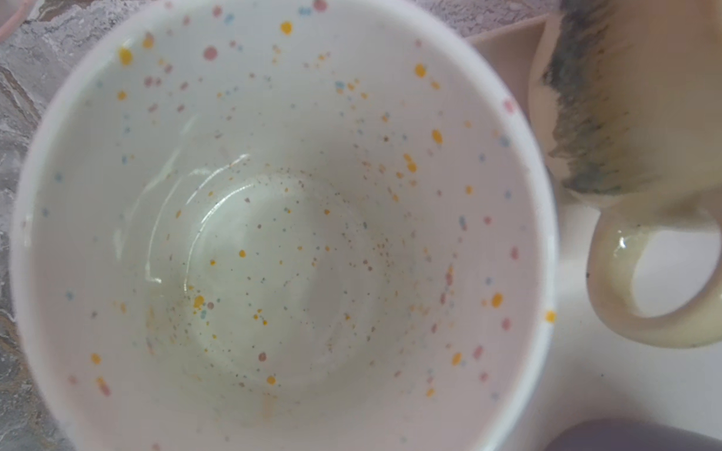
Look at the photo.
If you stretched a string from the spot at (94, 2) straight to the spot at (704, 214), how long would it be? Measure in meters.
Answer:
0.245m
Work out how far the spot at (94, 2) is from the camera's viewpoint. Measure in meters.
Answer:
0.179m
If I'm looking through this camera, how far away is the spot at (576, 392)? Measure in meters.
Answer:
0.188m
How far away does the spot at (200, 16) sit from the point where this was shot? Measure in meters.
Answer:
0.063m
